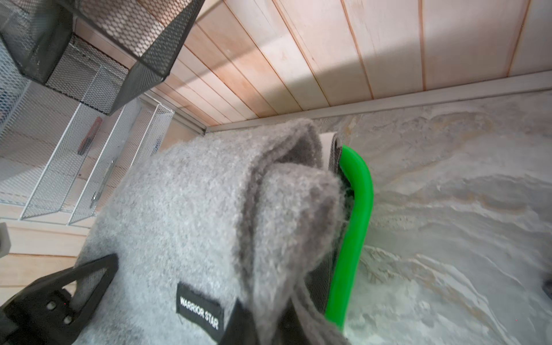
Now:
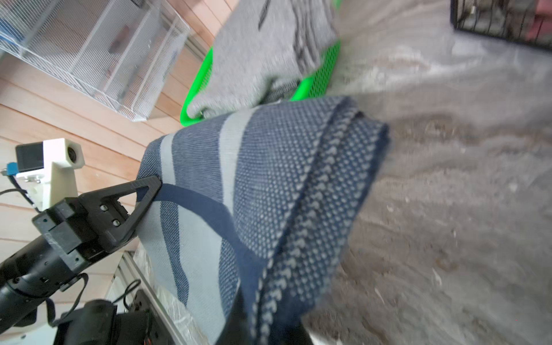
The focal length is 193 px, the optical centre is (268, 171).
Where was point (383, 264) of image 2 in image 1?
out of view
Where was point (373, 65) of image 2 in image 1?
[413, 273]
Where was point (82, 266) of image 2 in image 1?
moved
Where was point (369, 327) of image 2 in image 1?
out of view
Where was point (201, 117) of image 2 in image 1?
hidden
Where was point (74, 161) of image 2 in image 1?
moved
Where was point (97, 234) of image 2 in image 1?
moved
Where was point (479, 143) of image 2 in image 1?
out of view
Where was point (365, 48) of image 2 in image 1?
[400, 230]
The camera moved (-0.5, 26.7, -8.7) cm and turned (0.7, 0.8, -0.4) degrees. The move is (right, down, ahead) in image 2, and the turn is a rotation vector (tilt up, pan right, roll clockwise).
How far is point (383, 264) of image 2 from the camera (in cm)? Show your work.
Same point in image 1: out of view, so can't triangulate
Depth by eye ~ 21.2 cm
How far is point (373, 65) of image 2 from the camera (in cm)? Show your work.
Same point in image 1: (413, 273)
Lens distortion: small, but non-square pixels can throw off triangulation
Depth by eye ~ 30.6 cm
